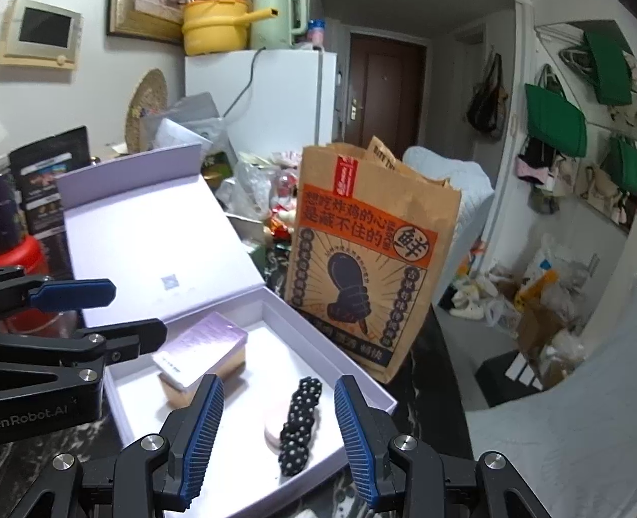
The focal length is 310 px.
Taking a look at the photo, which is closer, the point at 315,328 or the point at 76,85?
the point at 315,328

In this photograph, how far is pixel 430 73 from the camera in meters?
3.05

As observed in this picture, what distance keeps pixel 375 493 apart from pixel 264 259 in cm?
43.5

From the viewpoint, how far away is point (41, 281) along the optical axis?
12.4 centimetres

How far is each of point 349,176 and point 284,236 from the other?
0.33 metres

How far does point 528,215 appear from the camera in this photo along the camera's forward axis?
5.556 ft

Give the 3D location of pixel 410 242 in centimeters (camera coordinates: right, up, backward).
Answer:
(8.2, 1.6, -26.9)

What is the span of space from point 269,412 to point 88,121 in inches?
30.78

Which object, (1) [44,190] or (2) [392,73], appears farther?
(2) [392,73]

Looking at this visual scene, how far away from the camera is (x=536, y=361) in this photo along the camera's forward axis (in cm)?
124.0

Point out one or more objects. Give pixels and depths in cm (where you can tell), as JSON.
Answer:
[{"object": "black polka-dot hair clip", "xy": [301, 423], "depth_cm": 23.6}, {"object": "open white gift box", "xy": [379, 400]}, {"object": "brown paper bag", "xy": [366, 263], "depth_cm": 30.3}, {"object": "purple carton", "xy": [205, 352], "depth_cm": 27.0}]

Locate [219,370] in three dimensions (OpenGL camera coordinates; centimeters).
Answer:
(-10.1, -11.3, -29.3)

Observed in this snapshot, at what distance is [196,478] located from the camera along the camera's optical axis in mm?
63

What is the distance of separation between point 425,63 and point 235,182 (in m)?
3.71

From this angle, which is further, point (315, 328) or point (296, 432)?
point (315, 328)

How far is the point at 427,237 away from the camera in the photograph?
0.26 meters

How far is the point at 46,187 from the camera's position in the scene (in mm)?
310

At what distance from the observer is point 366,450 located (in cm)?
7.3
